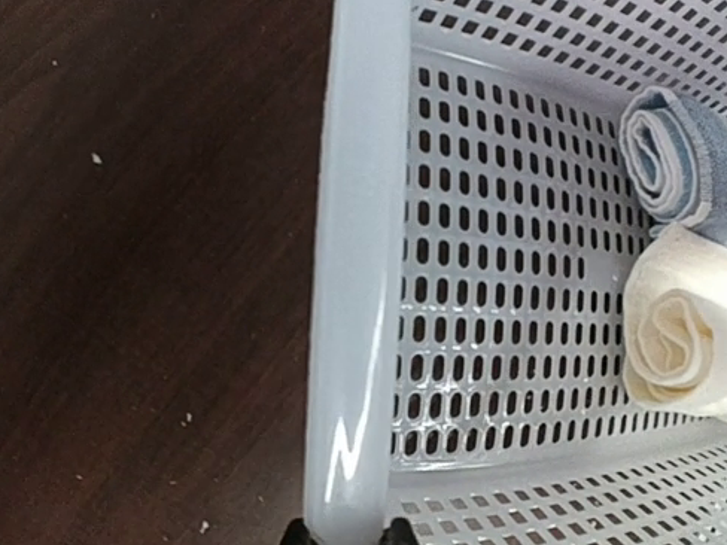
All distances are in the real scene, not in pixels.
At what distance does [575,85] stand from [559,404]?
155 mm

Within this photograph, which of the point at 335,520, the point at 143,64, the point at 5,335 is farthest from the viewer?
the point at 143,64

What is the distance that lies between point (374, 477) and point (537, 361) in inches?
5.96

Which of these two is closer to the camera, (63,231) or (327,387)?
(327,387)

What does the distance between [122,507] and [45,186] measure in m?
0.136

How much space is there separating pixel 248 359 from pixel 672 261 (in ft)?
0.662

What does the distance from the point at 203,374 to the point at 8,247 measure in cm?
9.8

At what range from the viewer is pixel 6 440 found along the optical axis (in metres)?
0.162

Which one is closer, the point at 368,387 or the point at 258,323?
the point at 368,387

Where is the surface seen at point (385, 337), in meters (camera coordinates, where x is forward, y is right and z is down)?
(0.085, 0.004, 0.011)

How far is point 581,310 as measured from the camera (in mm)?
221

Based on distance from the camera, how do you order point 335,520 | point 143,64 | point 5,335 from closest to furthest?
point 335,520
point 5,335
point 143,64

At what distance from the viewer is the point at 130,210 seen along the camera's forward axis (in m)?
0.185

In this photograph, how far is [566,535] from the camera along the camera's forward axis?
16.0 centimetres

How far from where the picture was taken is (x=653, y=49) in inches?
7.47

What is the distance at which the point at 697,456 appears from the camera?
21.8 cm

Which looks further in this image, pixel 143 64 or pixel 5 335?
pixel 143 64

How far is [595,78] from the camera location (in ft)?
0.709

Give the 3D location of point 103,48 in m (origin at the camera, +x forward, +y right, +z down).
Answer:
(0.186, -0.114, -0.100)

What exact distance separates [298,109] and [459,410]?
14.5 centimetres

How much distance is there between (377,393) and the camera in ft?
0.275

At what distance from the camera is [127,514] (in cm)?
17.3

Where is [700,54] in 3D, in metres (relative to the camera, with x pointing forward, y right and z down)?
(0.185, 0.160, -0.103)
